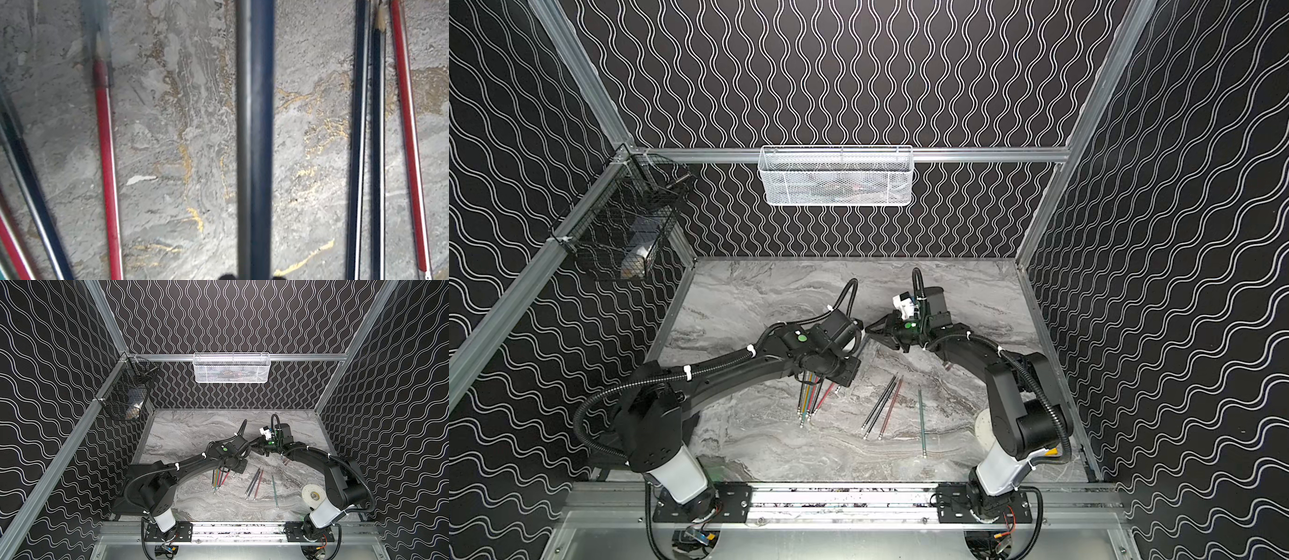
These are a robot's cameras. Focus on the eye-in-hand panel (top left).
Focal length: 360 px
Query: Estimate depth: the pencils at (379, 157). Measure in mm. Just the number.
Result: 199
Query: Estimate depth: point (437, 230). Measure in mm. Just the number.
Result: 215
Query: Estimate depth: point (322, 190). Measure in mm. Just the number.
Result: 205
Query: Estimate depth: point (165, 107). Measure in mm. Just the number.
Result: 190
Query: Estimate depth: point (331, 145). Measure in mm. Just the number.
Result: 201
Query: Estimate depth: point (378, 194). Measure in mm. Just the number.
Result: 202
